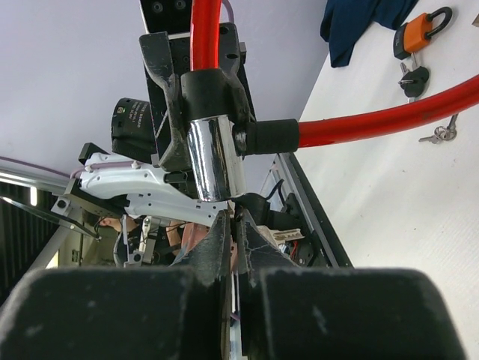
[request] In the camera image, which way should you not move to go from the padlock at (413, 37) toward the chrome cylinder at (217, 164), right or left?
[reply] Right.
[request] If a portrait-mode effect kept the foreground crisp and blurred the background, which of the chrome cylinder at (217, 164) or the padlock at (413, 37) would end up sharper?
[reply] The chrome cylinder.
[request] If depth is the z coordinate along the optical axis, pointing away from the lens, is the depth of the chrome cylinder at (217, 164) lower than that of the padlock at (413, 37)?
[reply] Yes.
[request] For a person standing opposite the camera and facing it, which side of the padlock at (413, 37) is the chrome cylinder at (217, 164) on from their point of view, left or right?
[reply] Right.
